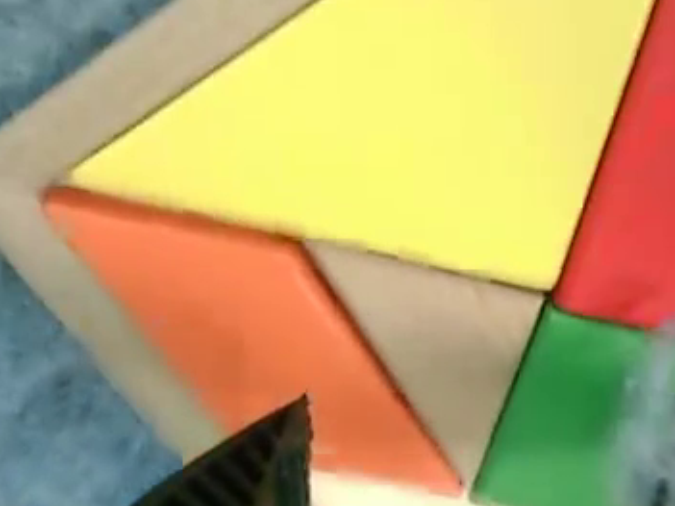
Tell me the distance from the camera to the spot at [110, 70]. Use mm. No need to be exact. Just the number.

115

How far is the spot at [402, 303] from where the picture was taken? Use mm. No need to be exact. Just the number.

125

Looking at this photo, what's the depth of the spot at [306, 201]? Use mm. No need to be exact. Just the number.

119

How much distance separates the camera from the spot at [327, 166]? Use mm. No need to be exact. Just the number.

117

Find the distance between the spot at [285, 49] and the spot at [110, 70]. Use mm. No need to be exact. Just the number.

23

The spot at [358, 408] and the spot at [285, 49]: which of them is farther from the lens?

spot at [358, 408]

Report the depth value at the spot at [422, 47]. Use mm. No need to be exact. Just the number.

110

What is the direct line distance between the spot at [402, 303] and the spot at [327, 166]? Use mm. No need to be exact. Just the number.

23

